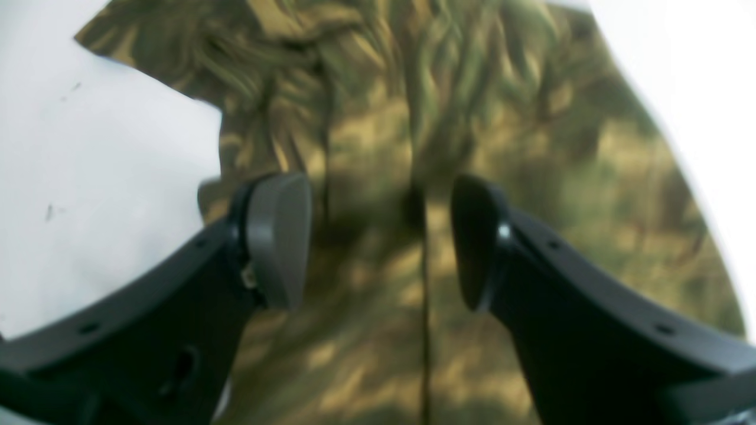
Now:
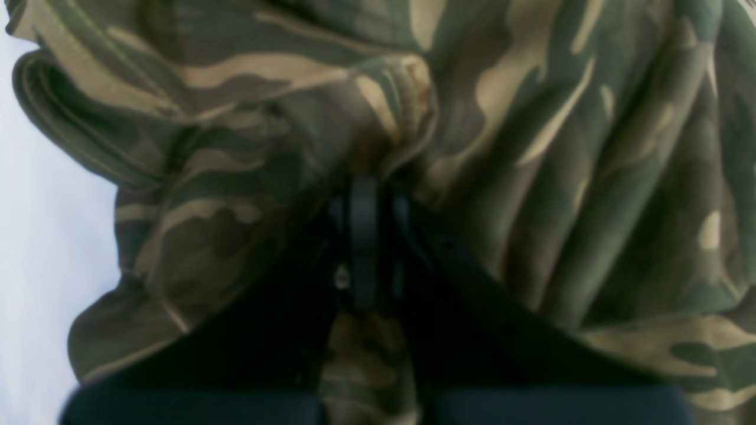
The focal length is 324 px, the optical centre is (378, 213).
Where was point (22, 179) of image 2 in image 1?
[133, 153]
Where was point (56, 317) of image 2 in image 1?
[162, 231]
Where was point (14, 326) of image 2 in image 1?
[123, 244]
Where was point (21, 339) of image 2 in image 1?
[130, 251]
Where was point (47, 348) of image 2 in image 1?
[153, 253]
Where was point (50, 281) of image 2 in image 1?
[156, 210]
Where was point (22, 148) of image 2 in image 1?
[134, 136]
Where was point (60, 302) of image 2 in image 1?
[165, 221]
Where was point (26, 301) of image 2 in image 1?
[135, 226]
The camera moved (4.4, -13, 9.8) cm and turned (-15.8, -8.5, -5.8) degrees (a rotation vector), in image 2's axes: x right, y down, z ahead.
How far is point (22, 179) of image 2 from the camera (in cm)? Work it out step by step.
Match in image 1: (133, 153)
Lens distortion: too large to triangulate
Depth by eye ≈ 18.3 cm
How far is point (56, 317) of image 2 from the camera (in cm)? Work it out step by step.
Match in image 1: (162, 231)
Lens distortion: small
Without the rotation = (162, 231) rotated by (15.8, 8.5, 5.8) degrees = (224, 124)
Shift in y = 124 - 317 = -193 px
Pixels from centre = 124 - 213 = -89 px
Depth = (focal length × move down - pixels from centre × move ahead) / shift = (324 × (-13) - (-89) × 9.8) / (-193) = (-4212 - (-872.2)) / (-193) = -3339.8 / (-193) = 17.3 cm
